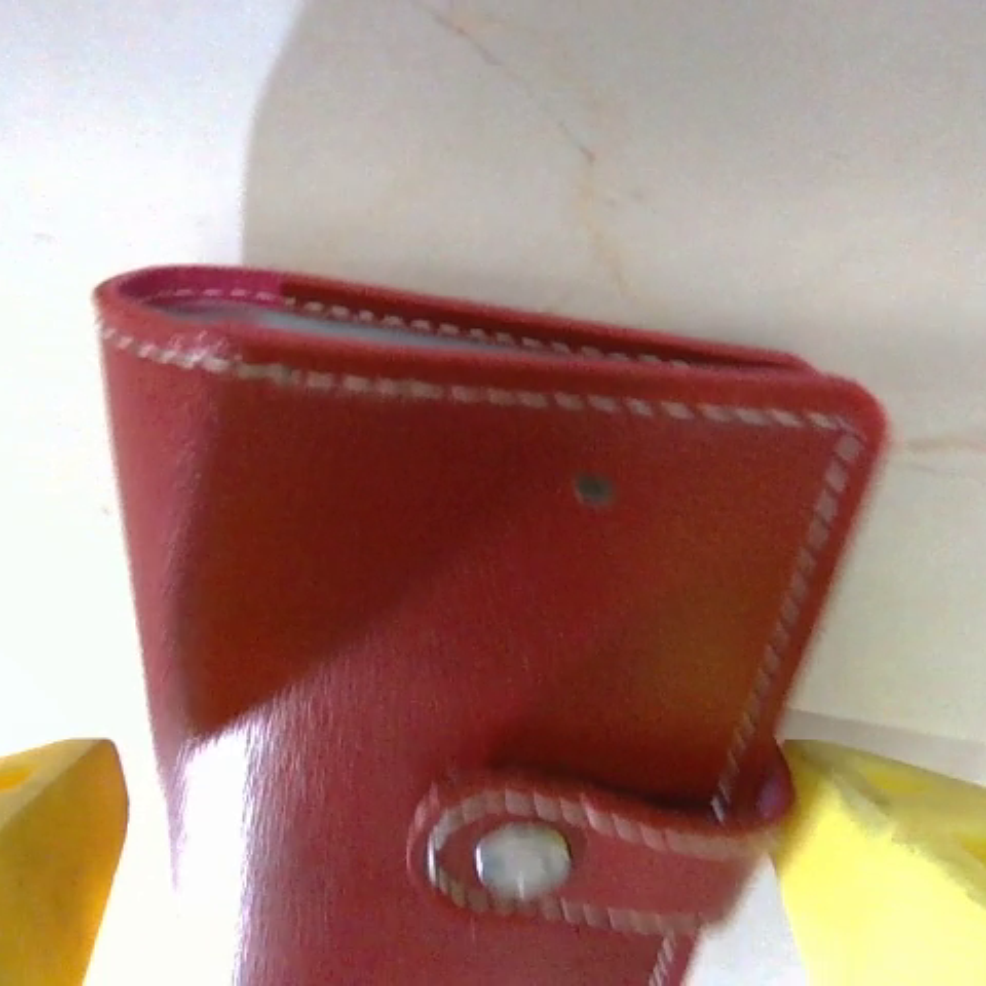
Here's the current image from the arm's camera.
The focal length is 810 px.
Taken left-right from the claw, the silver snap near (524, 857) is located 0.3 in to the right.
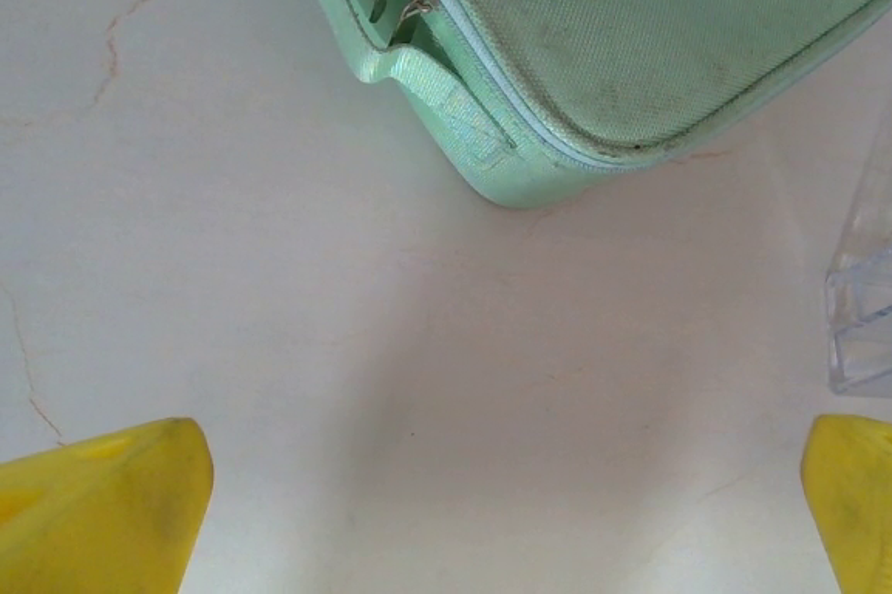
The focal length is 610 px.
Taken left-right from the claw, the mint-green case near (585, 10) is located 1.1 in to the right.
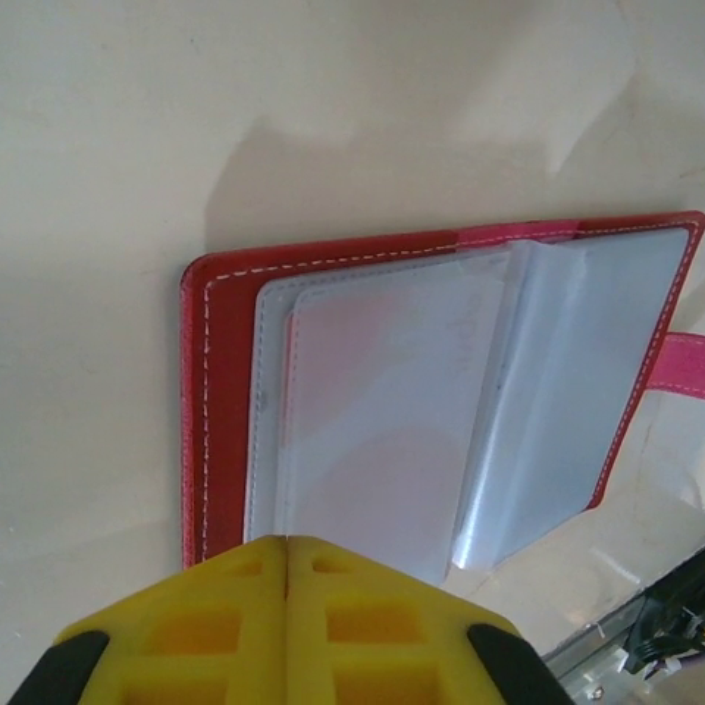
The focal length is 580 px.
Taken left-right from the claw, the red wallet is located 5.3 in to the right.
